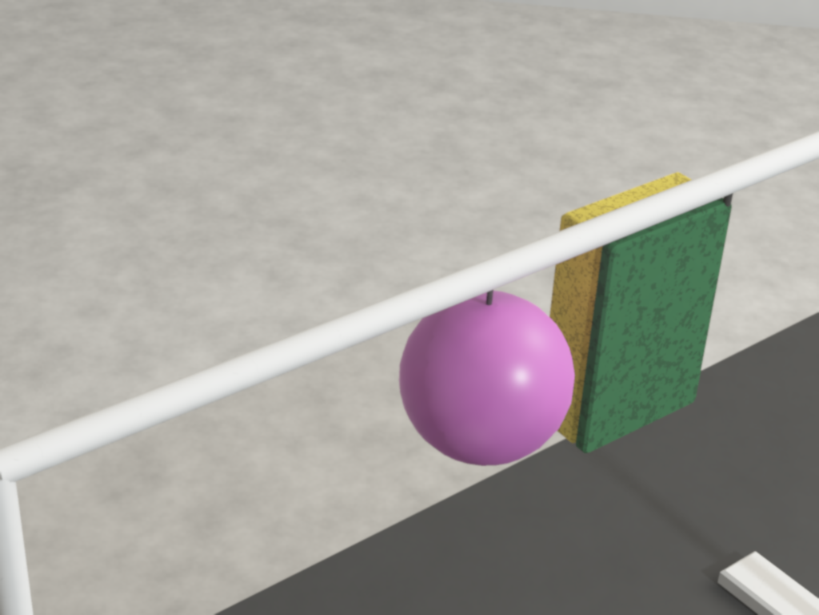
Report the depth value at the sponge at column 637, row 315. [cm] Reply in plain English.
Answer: The sponge at column 637, row 315 is at a depth of 52.4 cm.
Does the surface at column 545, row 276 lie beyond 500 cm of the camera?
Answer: No.
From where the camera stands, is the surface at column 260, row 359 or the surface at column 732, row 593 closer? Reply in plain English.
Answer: In the comparison between the surface at column 260, row 359 and the surface at column 732, row 593, the closer to the camera is the surface at column 260, row 359.
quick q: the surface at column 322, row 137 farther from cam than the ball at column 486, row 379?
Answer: Yes.
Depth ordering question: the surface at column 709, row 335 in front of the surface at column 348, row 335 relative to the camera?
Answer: No.
